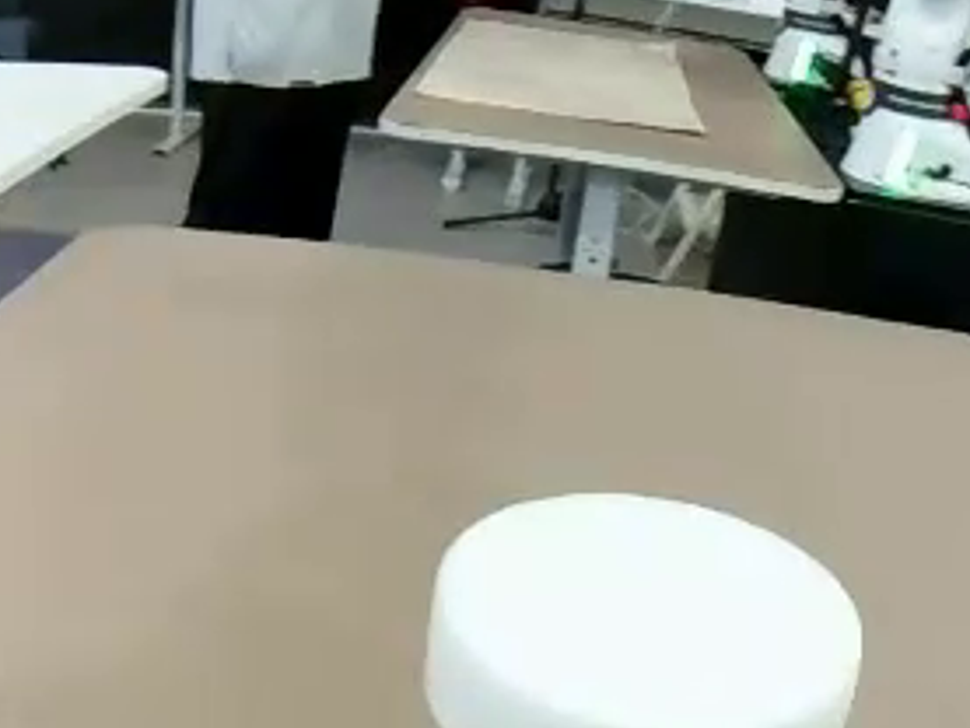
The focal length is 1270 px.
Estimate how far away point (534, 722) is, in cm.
12.9
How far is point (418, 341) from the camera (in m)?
0.640
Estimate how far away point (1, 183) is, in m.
0.852
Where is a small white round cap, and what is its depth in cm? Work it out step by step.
Location: (642, 659)
Endpoints: (433, 629), (853, 689)
Size in the image = √((853 − 433)² + (689 − 629)²) = 424 px
Actual size ≈ 4.7 cm
Distance = focal length × actual size / size in the image = 1270 × 4.7 / 424 = 14.1 cm
